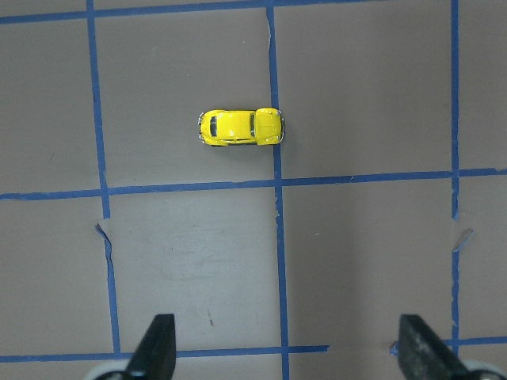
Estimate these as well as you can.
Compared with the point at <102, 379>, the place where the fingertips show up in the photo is higher.
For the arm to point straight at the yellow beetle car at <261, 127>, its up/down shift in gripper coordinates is 104 mm up.
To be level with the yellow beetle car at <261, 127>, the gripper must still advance 324 mm.
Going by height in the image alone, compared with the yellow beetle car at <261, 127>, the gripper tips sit lower.
